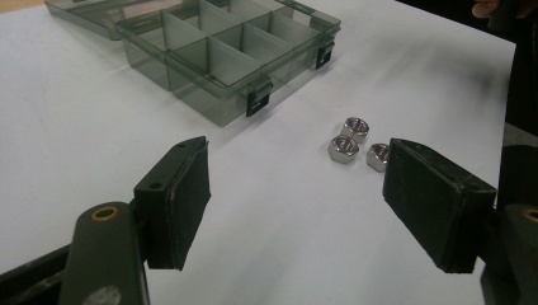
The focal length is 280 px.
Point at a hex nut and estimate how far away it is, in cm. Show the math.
Pixel: (355, 128)
Opposite edges: (344, 123), (366, 134)
Span in the image = √((366 − 344)² + (134 − 123)²) = 25 px
Actual span ≈ 2.0 cm
Depth = focal length × actual span ÷ span in the image = 280 × 2.0 ÷ 25 = 22.4 cm
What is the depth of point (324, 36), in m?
0.29
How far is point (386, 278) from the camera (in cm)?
16.5
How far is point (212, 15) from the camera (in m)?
0.29
